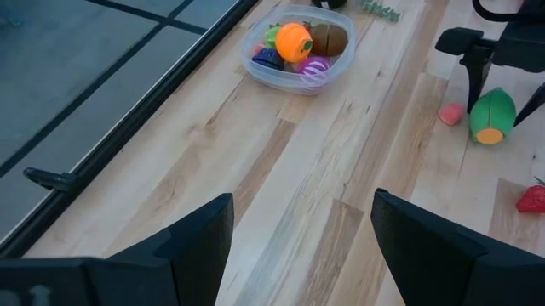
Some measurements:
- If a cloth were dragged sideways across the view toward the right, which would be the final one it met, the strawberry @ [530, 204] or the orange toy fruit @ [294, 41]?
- The strawberry.
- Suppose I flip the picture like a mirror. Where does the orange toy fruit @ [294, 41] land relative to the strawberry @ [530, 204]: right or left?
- Right.
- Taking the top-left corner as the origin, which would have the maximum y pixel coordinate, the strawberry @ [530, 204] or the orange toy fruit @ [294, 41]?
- The strawberry.
